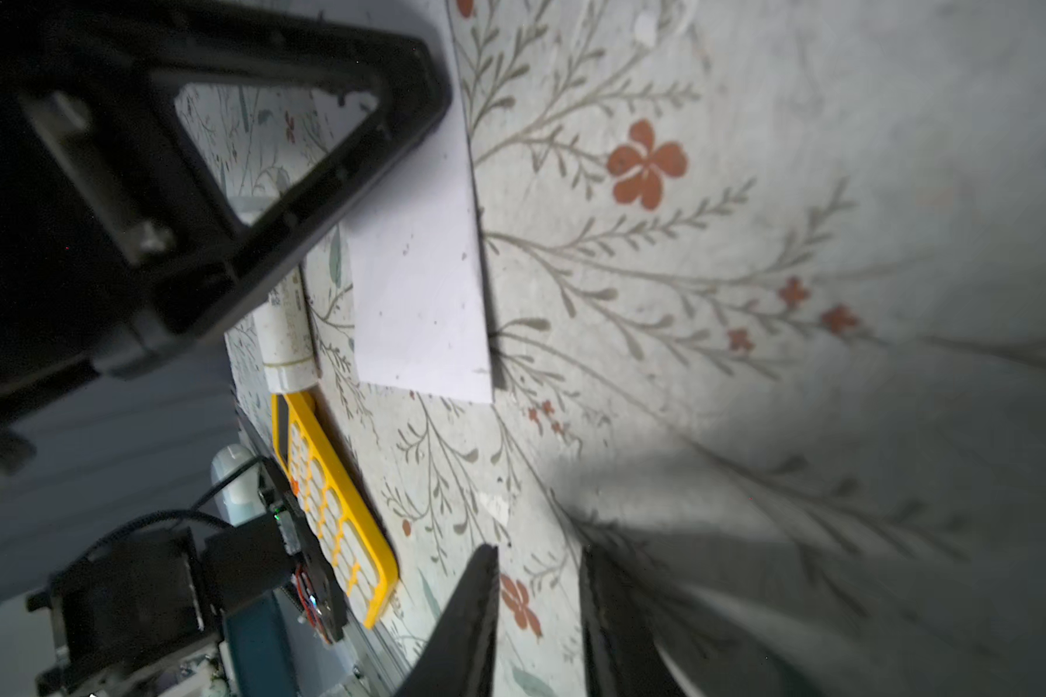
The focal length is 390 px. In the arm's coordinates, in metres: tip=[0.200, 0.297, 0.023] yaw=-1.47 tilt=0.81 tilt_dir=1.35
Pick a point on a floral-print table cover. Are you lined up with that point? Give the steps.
Floral-print table cover: at (800, 249)
Going straight down, the gripper lands at: (567, 540)
Offset right in the picture ≈ 0.044 m
Offset up in the picture ≈ 0.070 m
Picture right, in the arm's axes = (cos(yaw), sin(yaw)) = (cos(-1.47), sin(-1.47)) = (0.101, -0.995)
Picture up, in the arm's axes = (-sin(yaw), cos(yaw)) = (0.995, 0.101)
Move = offset right × picture right + offset up × picture up = 0.044 × (0.101, -0.995) + 0.070 × (0.995, 0.101) = (0.074, -0.037) m
Goal = tip + move = (0.200, 0.297) + (0.074, -0.037) = (0.274, 0.260) m
Length of the move = √(0.074² + (-0.037)²) = 0.083 m
Lined up (within 0.02 m)? 0.083 ≥ 0.02, so no
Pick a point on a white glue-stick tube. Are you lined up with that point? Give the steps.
White glue-stick tube: at (282, 314)
Going straight down, the gripper lands at: (567, 540)
Offset right in the picture ≈ -0.184 m
Offset up in the picture ≈ 0.036 m
Picture right, in the arm's axes = (cos(yaw), sin(yaw)) = (cos(-1.47), sin(-1.47)) = (0.101, -0.995)
Picture up, in the arm's axes = (-sin(yaw), cos(yaw)) = (0.995, 0.101)
Move = offset right × picture right + offset up × picture up = -0.184 × (0.101, -0.995) + 0.036 × (0.995, 0.101) = (0.017, 0.187) m
Goal = tip + move = (0.200, 0.297) + (0.017, 0.187) = (0.217, 0.484) m
Length of the move = √(0.017² + 0.187²) = 0.188 m
Lined up (within 0.02 m)? 0.188 ≥ 0.02, so no
